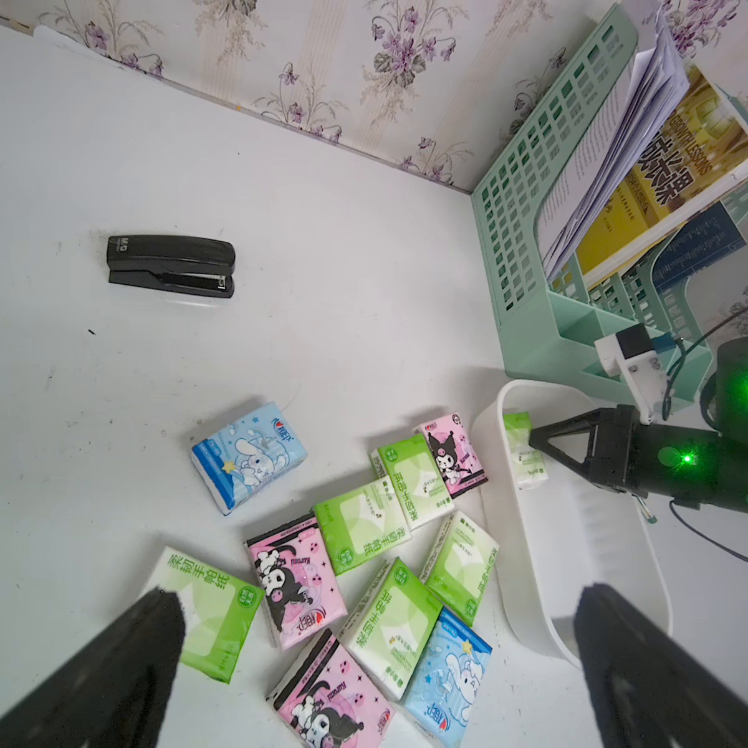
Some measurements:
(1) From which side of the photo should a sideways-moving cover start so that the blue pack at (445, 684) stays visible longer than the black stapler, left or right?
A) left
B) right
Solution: A
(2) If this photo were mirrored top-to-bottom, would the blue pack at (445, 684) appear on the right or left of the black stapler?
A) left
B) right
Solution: B
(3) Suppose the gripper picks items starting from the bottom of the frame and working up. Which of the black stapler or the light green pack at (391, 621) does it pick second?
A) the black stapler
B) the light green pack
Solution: A
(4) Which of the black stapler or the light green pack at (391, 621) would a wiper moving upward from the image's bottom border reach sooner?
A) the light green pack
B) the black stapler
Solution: A
